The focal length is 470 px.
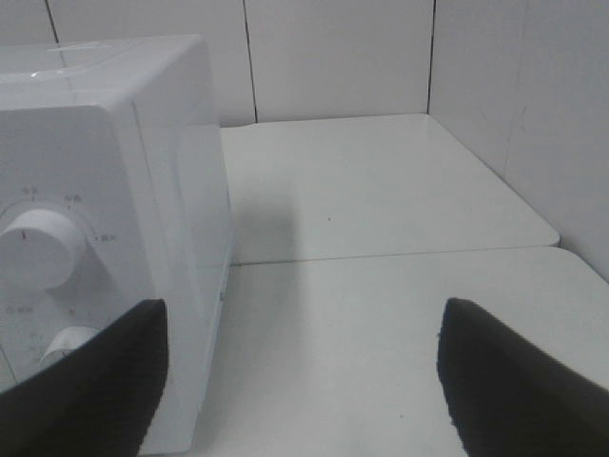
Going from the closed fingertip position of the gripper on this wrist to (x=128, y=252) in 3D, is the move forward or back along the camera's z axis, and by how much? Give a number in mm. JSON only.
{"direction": "forward", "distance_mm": 126}

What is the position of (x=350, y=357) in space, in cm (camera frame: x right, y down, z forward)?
(4.0, 12.7, 41.3)

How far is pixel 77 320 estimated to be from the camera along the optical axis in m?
0.264

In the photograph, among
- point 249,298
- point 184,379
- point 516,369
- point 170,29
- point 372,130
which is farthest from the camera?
point 372,130

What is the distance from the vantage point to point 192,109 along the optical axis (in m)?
0.378

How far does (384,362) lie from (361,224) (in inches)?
9.77

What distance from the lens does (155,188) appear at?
0.267 m

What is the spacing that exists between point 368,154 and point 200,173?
520 mm

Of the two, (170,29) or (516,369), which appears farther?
(170,29)

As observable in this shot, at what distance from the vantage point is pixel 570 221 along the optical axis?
0.543 meters

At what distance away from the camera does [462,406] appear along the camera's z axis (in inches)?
4.21

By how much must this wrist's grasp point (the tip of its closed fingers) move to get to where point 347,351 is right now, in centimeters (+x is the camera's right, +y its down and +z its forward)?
(3.8, 9.3, 30.0)

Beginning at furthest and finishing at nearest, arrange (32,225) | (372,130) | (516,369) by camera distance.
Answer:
(372,130), (32,225), (516,369)

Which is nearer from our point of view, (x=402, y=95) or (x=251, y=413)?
(x=251, y=413)

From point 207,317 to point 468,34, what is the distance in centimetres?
66.0

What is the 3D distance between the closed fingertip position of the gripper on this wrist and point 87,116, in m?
0.156

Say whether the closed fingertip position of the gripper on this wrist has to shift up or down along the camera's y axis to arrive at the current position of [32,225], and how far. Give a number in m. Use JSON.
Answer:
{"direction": "up", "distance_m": 0.025}

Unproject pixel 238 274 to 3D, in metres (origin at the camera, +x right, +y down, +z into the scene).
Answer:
(-0.074, 0.072, 0.535)

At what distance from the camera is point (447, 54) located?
898mm

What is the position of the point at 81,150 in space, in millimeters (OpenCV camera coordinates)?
(-103, -28, 222)

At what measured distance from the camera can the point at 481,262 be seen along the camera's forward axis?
21.29 inches

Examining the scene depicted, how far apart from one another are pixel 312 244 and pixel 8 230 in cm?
39.6

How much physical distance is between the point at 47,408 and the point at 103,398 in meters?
0.015

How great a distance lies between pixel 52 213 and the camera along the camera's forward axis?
233 mm

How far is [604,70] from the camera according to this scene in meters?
0.472

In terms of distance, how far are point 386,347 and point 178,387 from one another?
198 millimetres
